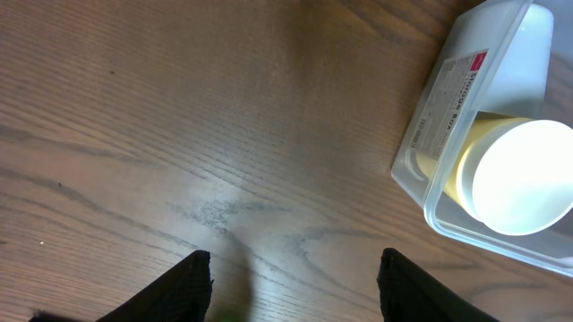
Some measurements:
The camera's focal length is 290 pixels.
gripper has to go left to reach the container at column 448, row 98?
No
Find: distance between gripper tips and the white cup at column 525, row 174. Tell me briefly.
It measures 7.1 inches.
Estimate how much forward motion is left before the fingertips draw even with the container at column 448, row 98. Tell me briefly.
Around 5.8 inches to go.
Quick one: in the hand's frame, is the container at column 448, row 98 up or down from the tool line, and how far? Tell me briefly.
It's 0.7 inches up.
